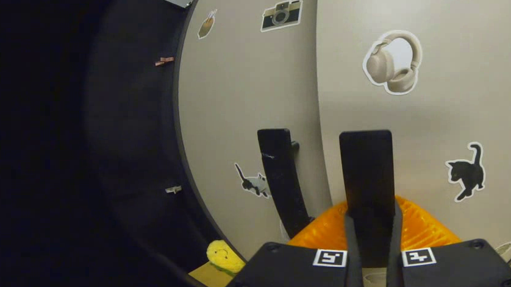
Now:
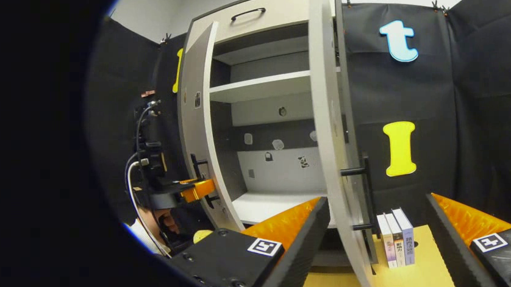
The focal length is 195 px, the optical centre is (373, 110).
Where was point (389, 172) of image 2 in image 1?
hidden
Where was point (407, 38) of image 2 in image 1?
hidden
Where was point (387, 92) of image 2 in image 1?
hidden
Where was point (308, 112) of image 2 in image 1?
hidden
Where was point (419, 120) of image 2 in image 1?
out of view
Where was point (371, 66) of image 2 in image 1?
hidden
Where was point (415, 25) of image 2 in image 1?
out of view
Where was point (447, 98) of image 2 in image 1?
out of view
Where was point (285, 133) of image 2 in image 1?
hidden
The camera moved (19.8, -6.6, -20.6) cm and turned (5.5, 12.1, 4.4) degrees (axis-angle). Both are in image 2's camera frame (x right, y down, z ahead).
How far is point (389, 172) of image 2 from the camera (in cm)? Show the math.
Same point in image 1: hidden, so can't triangulate
Depth ~ 89.5 cm
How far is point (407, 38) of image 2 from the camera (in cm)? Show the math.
Same point in image 1: hidden, so can't triangulate
Depth ~ 97.5 cm
